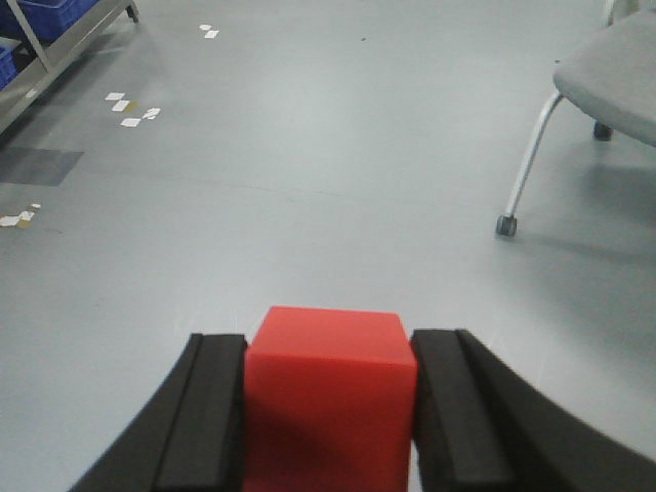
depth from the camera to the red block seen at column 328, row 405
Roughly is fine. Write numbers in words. one hundred four millimetres
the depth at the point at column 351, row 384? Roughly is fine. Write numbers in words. one hundred three millimetres
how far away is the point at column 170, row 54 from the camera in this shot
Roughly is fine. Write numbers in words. two thousand two hundred thirteen millimetres
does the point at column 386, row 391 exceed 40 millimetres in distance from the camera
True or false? true
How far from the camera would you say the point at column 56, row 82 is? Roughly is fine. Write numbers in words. two thousand one hundred ninety-eight millimetres
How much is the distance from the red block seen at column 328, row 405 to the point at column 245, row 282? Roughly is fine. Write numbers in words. one thousand two hundred forty-four millimetres
